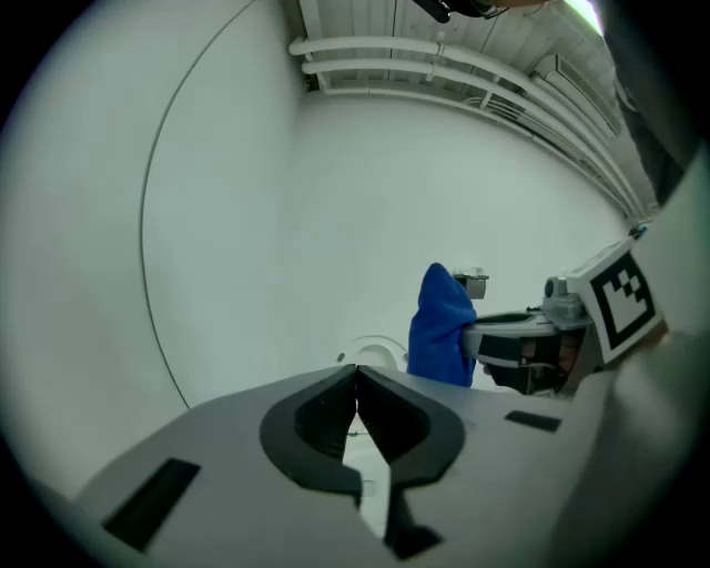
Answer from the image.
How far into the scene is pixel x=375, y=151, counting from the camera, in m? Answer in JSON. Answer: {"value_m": 0.931}
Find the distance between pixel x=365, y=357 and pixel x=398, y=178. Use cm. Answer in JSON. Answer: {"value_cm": 102.7}
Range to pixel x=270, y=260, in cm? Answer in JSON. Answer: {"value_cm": 87.3}
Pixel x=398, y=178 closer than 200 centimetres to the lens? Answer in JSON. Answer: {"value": true}
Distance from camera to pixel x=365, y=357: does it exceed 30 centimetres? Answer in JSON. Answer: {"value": true}
